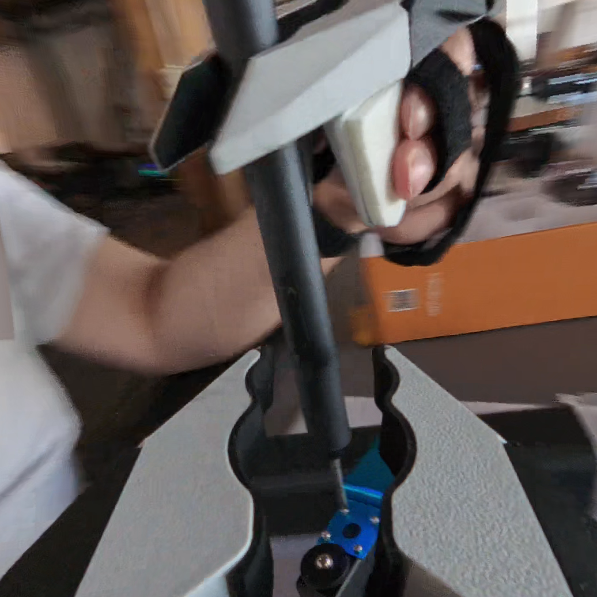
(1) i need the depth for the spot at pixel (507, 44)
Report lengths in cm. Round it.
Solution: approx. 19 cm
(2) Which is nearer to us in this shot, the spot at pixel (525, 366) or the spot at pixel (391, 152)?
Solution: the spot at pixel (391, 152)
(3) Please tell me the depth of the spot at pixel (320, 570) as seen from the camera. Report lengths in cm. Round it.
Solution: approx. 16 cm
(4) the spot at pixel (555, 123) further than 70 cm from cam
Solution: yes
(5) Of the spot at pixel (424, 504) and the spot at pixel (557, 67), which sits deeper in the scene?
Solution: the spot at pixel (557, 67)
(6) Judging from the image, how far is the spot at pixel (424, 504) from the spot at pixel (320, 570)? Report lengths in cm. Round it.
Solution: approx. 11 cm
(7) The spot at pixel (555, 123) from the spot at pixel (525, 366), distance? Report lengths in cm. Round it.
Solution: approx. 121 cm
